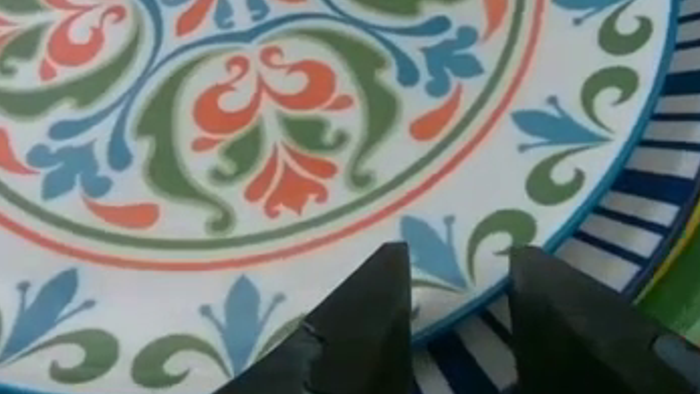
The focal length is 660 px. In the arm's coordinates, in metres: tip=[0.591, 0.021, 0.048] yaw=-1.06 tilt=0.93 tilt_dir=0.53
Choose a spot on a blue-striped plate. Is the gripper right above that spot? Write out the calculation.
Blue-striped plate: pixel (668, 138)
Going straight down, the gripper lands at: (460, 282)
Offset right in the image: about 0.043 m
Offset up in the image: about 0.029 m
Image right, in the arm's axes = (cos(yaw), sin(yaw)) = (cos(-1.06), sin(-1.06)) = (0.489, -0.872)
Image up, in the arm's axes = (-sin(yaw), cos(yaw)) = (0.872, 0.489)
Move = offset right * image right + offset up * image up = 0.043 * (0.489, -0.872) + 0.029 * (0.872, 0.489) = (0.046, -0.023) m
Goal = tip + move = (0.591, 0.021) + (0.046, -0.023) = (0.637, -0.002) m
Length of the move = sqrt(0.046^2 + (-0.023)^2) = 0.051 m
Lined up (within 0.02 m)? 0.051 >= 0.02, so no
